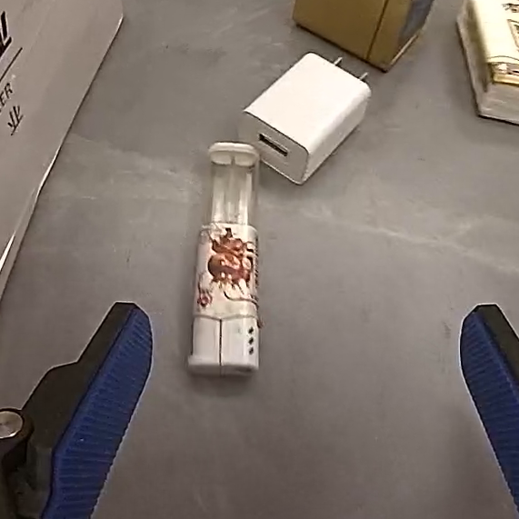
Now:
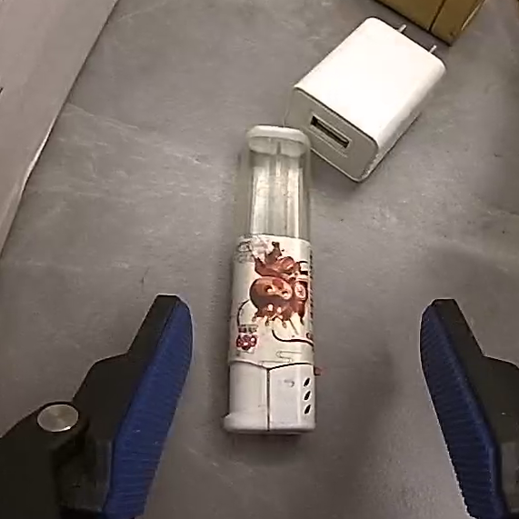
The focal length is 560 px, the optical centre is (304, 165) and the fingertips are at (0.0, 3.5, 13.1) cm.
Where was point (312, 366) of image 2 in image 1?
[255, 319]
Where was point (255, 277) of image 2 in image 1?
[212, 253]
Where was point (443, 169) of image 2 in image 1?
[372, 172]
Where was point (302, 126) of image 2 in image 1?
[252, 142]
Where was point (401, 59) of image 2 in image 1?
[333, 85]
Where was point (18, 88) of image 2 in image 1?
[33, 117]
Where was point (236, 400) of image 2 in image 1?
[197, 345]
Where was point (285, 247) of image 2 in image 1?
[236, 231]
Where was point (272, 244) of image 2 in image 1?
[225, 229]
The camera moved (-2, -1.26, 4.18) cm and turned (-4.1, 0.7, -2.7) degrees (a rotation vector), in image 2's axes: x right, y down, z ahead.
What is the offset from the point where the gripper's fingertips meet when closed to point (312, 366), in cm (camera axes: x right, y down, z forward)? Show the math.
In image 1: (255, 319)
Lens distortion: small
Corrected for the turn = (255, 319) rotated by (4.1, -0.7, 2.7) degrees = (243, 274)
Shift in y = 274 - 366 = -92 px
Pixels from centre = 274 - 165 = 109 px
Depth = (focal length * move down - pixels from centre * move ahead) / shift = (560 * (-1.26) - 109 * 4.18) / (-92) = (-705.6 - 455.62) / (-92) = -1161.22 / (-92) = 12.6 cm
Right of the camera: about 0.2 cm
Down from the camera: about 4.8 cm
Offset = (right, down, depth) - fingertips = (0.2, 4.8, 12.6) - (0.0, 3.5, 13.1) = (0.2, 1.3, -0.5) cm
Would the fingertips close on that exact spot? maybe
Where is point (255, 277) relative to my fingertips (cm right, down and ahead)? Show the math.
In image 1: (212, 253)
Lens distortion: small
Corrected for the turn = (212, 253) rotated by (4.1, -0.7, 2.7) degrees = (203, 208)
Shift in y = 208 - 277 = -69 px
Pixels from centre = 208 - 165 = 43 px
Depth = (focal length * move down - pixels from centre * move ahead) / shift = (560 * (-1.26) - 43 * 4.18) / (-69) = (-705.6 - 179.74) / (-69) = -885.34 / (-69) = 12.8 cm
Right of the camera = (x - centre x) * depth / focal length = (255 - 304) * 12.8 / 560 = -1.1 cm
Down from the camera = (y - centre y) * depth / focal length = (277 - 165) * 12.8 / 560 = 2.6 cm
Offset = (right, down, depth) - fingertips = (-1.1, 2.6, 12.8) - (0.0, 3.5, 13.1) = (-1.1, -0.9, -0.3) cm
Would the fingertips close on that exact spot? yes
